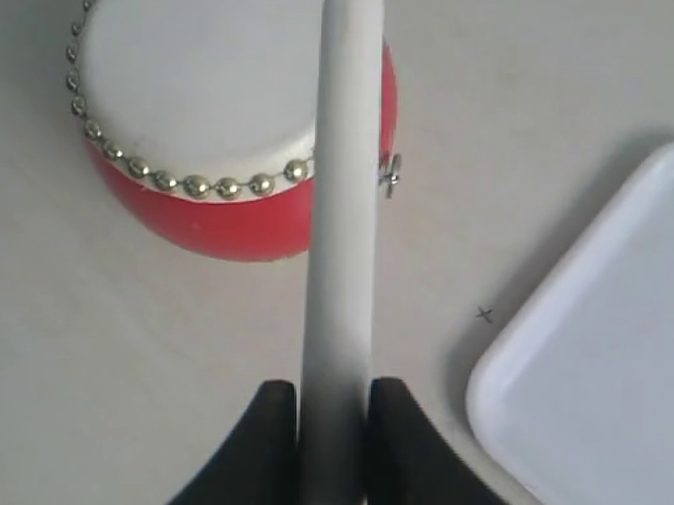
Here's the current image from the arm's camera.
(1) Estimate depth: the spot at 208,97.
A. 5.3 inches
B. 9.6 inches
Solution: B
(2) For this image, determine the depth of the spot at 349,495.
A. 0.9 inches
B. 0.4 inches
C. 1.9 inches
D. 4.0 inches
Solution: D
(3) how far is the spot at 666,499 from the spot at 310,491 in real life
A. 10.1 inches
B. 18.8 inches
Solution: A
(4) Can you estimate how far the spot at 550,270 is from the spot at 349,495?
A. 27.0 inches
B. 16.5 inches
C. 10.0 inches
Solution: C
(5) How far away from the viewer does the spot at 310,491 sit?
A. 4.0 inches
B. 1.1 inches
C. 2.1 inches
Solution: A
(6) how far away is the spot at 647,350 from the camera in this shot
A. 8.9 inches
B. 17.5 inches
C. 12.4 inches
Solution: C
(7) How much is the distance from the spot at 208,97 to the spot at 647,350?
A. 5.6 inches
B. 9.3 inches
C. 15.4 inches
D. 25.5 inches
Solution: B
